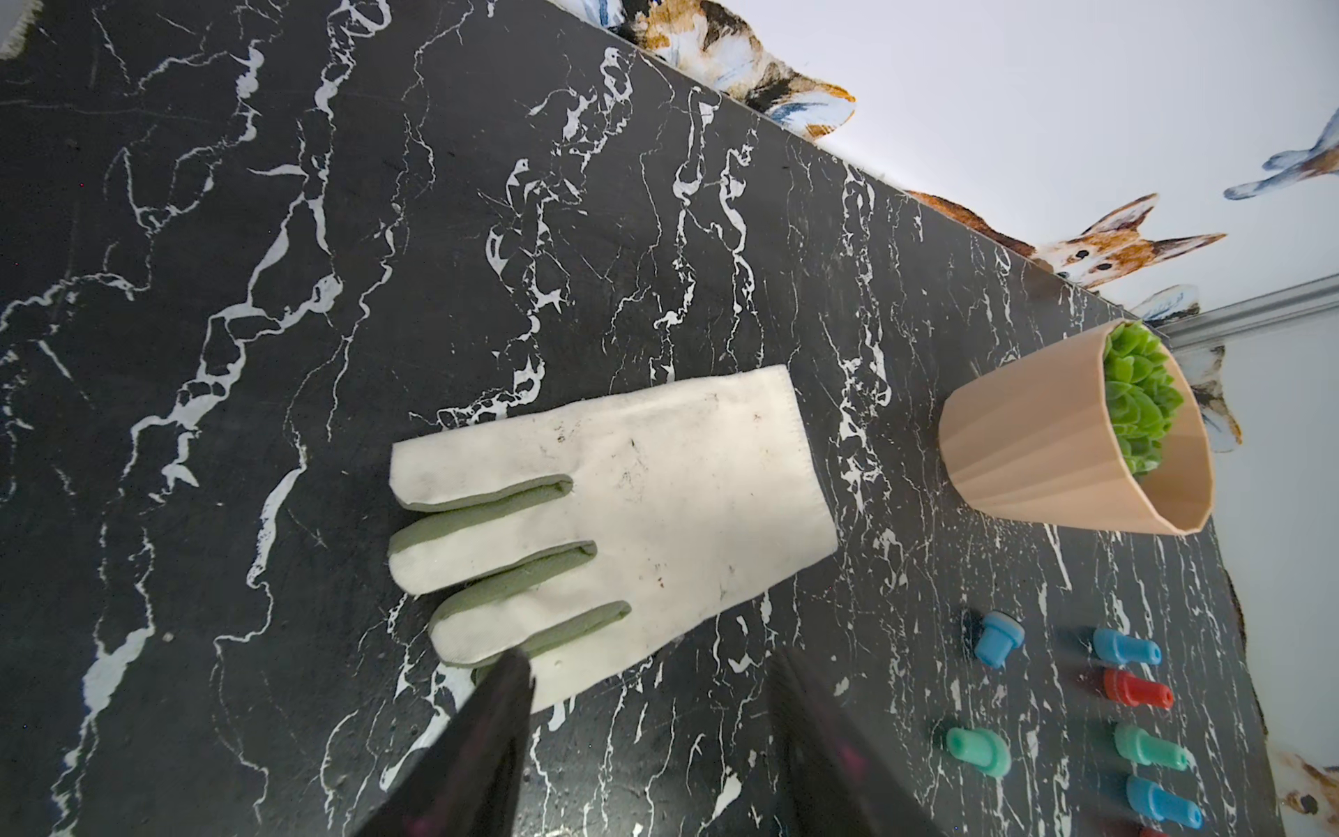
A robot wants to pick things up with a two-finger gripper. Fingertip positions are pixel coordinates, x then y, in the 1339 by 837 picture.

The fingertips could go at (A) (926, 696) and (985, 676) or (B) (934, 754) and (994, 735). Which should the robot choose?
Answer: B

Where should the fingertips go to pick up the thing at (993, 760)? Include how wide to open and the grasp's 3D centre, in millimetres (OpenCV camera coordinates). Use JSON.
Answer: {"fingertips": [[962, 708], [968, 785]], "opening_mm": 45, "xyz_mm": [222, 225, 333]}

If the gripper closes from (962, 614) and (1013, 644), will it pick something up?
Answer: Yes

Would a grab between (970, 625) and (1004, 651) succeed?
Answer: Yes

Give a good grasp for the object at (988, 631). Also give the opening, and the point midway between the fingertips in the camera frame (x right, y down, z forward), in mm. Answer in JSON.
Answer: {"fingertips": [[978, 583], [1004, 677]], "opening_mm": 67, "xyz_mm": [266, 164, 370]}

